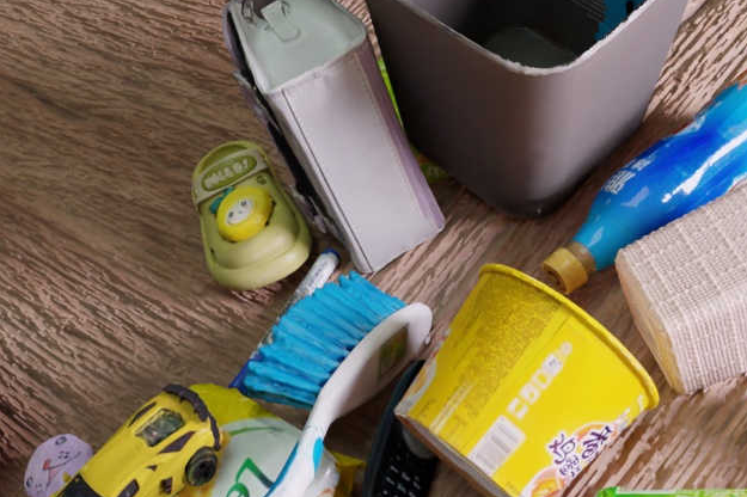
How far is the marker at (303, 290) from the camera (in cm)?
87.1
